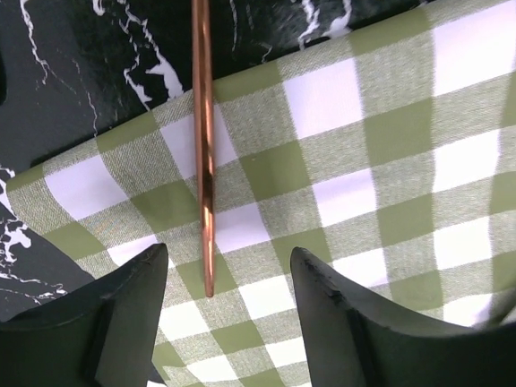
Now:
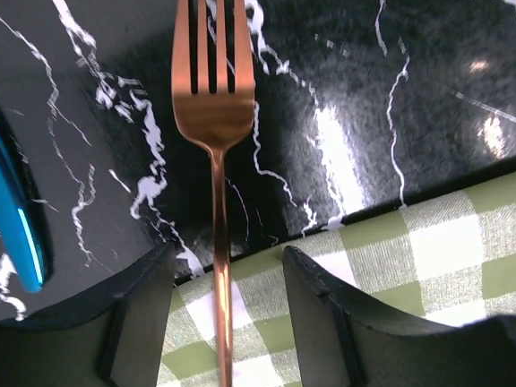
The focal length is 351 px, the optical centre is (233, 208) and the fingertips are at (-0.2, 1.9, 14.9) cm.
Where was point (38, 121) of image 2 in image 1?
out of view
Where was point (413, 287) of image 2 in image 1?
[425, 105]
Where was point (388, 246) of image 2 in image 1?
[405, 49]
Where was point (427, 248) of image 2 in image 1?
[450, 51]
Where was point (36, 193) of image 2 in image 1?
out of view
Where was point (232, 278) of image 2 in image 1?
[215, 100]
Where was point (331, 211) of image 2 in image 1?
[335, 11]
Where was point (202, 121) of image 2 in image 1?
out of view
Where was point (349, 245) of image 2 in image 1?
[359, 50]
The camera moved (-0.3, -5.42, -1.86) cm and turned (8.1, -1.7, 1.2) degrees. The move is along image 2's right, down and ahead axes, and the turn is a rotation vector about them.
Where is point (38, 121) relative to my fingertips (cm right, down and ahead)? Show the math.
Match in image 1: out of view, so can't triangulate
Depth by eye ≈ 13.7 cm
Right of the camera = (x - centre x) · depth / focal length = (38 - 233) · 13.7 / 351 = -7.6 cm
Down from the camera = (y - centre y) · depth / focal length = (121 - 208) · 13.7 / 351 = -3.4 cm
Offset = (right, down, depth) - fingertips = (-7.6, -3.4, 13.7) - (-0.2, 1.9, 14.9) = (-7.4, -5.3, -1.2) cm
If I closed now, would that point be between the fingertips? no
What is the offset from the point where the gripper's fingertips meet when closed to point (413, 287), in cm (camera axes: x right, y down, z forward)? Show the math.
Match in image 1: (425, 105)
Lens distortion: small
Corrected for the turn = (425, 105) rotated by (-8.1, 1.7, -1.2) degrees = (431, 152)
Shift in y = 152 - 287 = -135 px
Pixels from centre = 152 - 208 = -56 px
Depth = (focal length · move down - pixels from centre · move ahead) / shift = (351 · (-5.42) - (-56) · (-1.86)) / (-135) = (-1902.42 - 104.16) / (-135) = -2006.58 / (-135) = 14.9 cm
Right of the camera = (x - centre x) · depth / focal length = (413 - 233) · 14.9 / 351 = 7.6 cm
Down from the camera = (y - centre y) · depth / focal length = (287 - 208) · 14.9 / 351 = 3.4 cm
Offset = (right, down, depth) - fingertips = (7.6, 3.4, 14.9) - (-0.2, 1.9, 14.9) = (7.8, 1.5, 0.0) cm
If I closed now, would that point be between the fingertips? no
